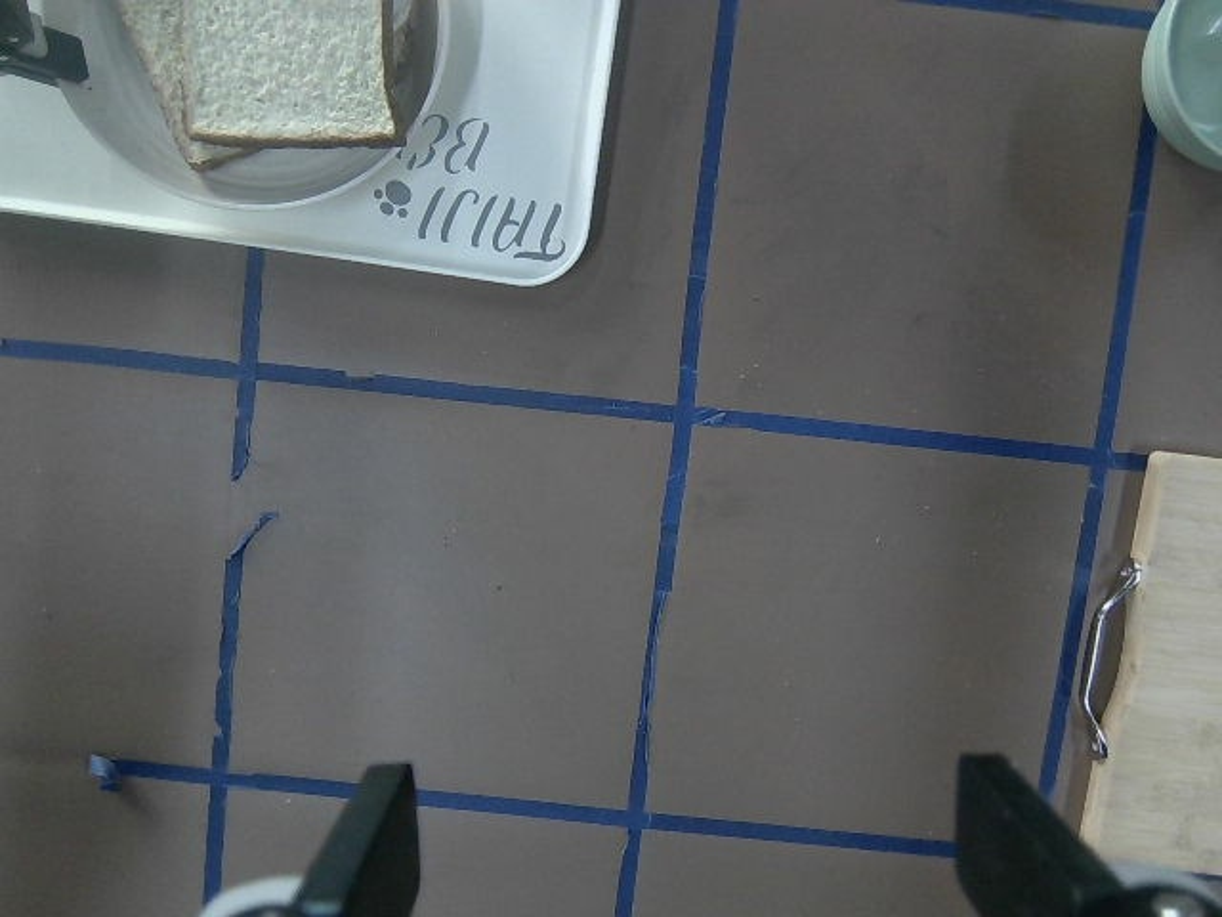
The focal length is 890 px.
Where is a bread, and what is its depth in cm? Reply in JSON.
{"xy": [281, 71], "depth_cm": 41.7}
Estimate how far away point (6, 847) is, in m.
0.509
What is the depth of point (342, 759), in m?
0.505
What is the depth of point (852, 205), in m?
0.479
